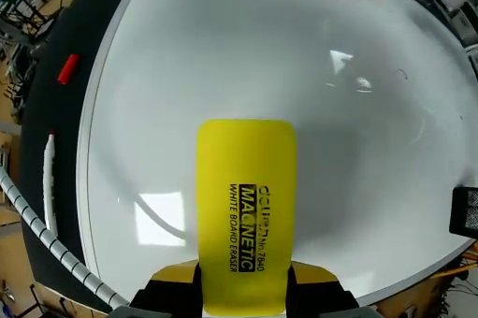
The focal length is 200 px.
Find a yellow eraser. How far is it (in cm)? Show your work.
Position in the image: (246, 155)
Opposite edges: (197, 217), (293, 217)
Apparent size = 293 − 197 = 96 px
True size ≈ 4.3 cm
Distance from the camera = focal length × true size / apparent size = 200 × 4.3 / 96 = 9.0 cm
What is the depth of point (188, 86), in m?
0.149
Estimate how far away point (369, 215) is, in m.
0.159
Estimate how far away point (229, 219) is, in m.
0.086
